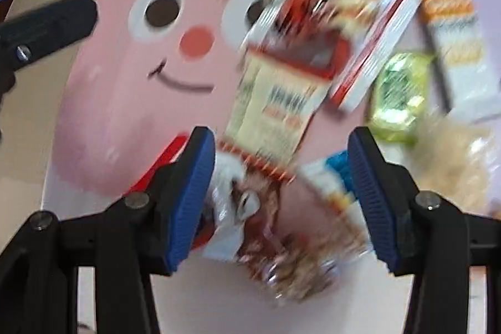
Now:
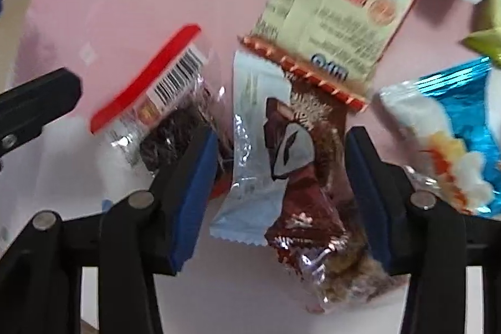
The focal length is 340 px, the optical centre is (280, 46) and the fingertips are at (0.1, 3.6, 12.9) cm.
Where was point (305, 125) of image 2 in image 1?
[254, 191]
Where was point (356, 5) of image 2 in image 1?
[278, 120]
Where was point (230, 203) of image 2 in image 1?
[212, 239]
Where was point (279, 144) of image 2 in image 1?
[239, 203]
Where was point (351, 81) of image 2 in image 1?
[281, 163]
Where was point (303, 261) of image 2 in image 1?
[264, 273]
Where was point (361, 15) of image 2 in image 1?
[281, 126]
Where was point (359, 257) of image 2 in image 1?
[293, 267]
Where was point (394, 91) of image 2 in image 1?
[310, 167]
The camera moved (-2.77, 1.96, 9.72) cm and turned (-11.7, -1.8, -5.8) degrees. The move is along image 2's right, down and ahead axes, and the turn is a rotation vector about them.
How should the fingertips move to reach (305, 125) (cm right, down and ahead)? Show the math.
In image 1: (254, 191)
Lens distortion: too large to triangulate
Depth ≈ 12.6 cm
Right of the camera = (x − centre x) × depth ÷ focal length = (305 − 280) × 12.6 ÷ 340 = 0.9 cm
Down from the camera = (y − centre y) × depth ÷ focal length = (125 − 46) × 12.6 ÷ 340 = 2.9 cm
From the fingertips = (right, down, depth) − fingertips = (0.9, 2.9, 12.6) − (0.1, 3.6, 12.9) = (0.8, -0.7, -0.3) cm
If I closed now, would that point be between the fingertips? yes
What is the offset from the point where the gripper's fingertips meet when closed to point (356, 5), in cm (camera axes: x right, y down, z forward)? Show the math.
In image 1: (278, 120)
Lens distortion: small
Without the rotation = (278, 120) rotated by (11.7, 1.8, 5.8) degrees = (285, 50)
Shift in x = 285 − 356 = -71 px
Pixels from centre = 285 − 280 = 5 px
Depth = (focal length × move right − pixels from centre × move ahead) ÷ shift = (340 × (-2.77) − 5 × 9.72) ÷ (-71) = (-941.8 − 48.6) ÷ (-71) = -990.4 ÷ (-71) = 13.9 cm
Right of the camera = (x − centre x) × depth ÷ focal length = (356 − 280) × 13.9 ÷ 340 = 3.1 cm
Down from the camera = (y − centre y) × depth ÷ focal length = (5 − 46) × 13.9 ÷ 340 = -1.7 cm
From the fingertips = (right, down, depth) − fingertips = (3.1, -1.7, 13.9) − (0.1, 3.6, 12.9) = (3.0, -5.3, 1.0) cm
If I closed now, would that point be between the fingertips? no
